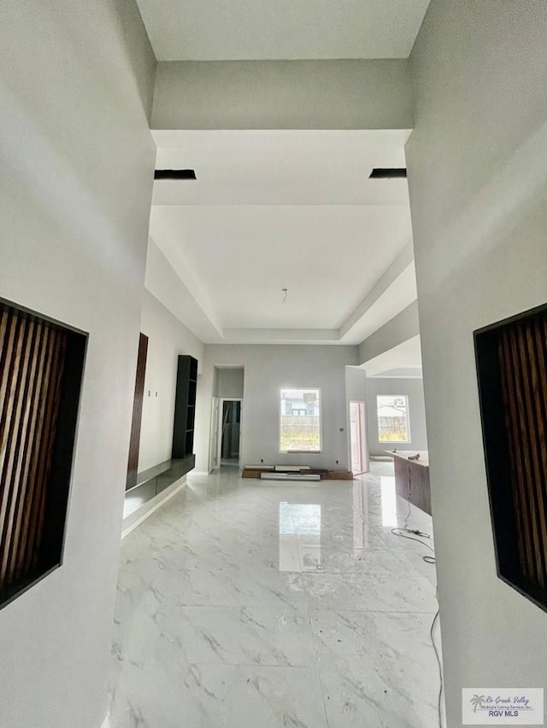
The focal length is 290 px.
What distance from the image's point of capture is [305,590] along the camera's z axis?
2646 mm

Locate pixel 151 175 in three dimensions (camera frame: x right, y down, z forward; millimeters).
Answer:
(-773, -1199, 1850)

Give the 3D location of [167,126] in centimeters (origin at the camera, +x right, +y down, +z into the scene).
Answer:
(-66, -148, 181)

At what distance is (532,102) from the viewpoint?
0.89 m

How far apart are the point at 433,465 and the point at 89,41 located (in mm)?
2453

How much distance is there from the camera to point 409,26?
5.57 ft

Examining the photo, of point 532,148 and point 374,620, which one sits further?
point 374,620

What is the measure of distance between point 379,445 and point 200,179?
10413 millimetres

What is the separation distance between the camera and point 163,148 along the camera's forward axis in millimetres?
1914

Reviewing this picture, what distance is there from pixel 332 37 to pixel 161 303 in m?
4.07

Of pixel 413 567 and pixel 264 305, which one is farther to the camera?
pixel 264 305

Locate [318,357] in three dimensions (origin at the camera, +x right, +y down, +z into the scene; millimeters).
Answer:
(1217, -185, 7898)

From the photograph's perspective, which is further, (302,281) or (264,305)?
(264,305)

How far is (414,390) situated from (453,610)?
10487 millimetres

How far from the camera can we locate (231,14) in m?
1.64

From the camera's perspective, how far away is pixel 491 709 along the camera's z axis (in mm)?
1013

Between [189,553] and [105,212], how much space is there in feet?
11.3

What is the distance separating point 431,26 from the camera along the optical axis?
1569 mm

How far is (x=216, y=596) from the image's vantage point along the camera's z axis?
252 cm

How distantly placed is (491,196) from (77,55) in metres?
1.66

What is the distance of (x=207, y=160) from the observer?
6.52 ft

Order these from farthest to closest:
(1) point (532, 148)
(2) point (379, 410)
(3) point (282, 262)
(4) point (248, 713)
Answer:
(2) point (379, 410), (3) point (282, 262), (4) point (248, 713), (1) point (532, 148)

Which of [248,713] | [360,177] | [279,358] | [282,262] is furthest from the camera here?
[279,358]
